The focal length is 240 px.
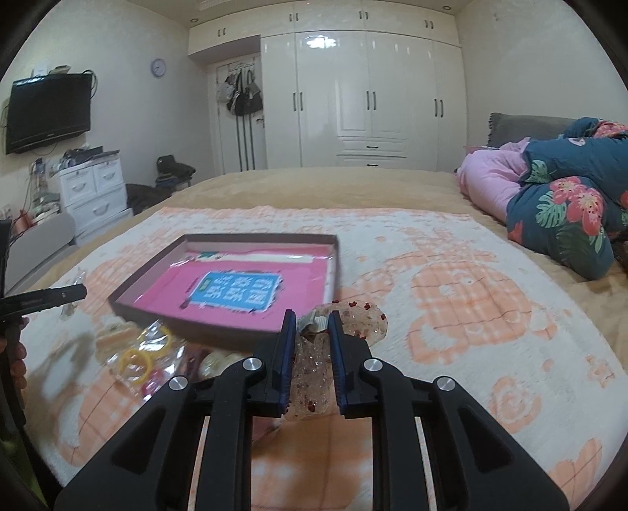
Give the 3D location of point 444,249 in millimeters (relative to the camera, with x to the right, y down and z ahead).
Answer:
(247, -18, 401)

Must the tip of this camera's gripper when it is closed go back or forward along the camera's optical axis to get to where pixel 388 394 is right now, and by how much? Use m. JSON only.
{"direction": "back", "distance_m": 0.070}

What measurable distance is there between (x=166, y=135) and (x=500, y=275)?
292.3 cm

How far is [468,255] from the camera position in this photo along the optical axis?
1.237 ft

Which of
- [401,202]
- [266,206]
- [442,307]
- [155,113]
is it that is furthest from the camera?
[155,113]

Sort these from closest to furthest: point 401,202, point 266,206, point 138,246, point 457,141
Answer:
point 138,246 → point 266,206 → point 401,202 → point 457,141

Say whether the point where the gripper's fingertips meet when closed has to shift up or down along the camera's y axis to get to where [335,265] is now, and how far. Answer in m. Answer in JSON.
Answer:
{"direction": "up", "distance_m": 0.027}

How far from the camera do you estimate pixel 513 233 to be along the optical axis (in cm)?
45.0

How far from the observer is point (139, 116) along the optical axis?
1559 millimetres

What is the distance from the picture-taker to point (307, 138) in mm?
2431

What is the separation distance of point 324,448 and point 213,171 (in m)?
3.684

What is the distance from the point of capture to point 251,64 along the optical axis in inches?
94.95

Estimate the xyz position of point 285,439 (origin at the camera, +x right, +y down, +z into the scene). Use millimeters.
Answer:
(-20, 134, 142)

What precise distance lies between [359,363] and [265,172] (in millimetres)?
1580

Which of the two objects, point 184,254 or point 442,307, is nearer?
point 442,307

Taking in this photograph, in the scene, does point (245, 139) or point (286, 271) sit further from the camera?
point (245, 139)

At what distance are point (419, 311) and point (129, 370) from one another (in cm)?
32.5

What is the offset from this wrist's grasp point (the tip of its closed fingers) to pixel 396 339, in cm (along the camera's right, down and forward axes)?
(8.8, 4.7, 10.2)

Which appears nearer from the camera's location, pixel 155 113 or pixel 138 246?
pixel 138 246

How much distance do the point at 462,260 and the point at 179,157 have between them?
295.5 cm

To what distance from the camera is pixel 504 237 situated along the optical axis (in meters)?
0.474

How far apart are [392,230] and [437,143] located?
8.150 feet

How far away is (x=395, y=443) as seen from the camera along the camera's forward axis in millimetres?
42

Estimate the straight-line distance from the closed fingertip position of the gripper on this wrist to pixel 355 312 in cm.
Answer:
3.0

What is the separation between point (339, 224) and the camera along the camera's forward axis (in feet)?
1.724

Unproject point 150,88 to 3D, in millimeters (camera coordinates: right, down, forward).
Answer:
(-1642, -1739, 1576)

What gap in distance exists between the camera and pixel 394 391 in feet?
0.197
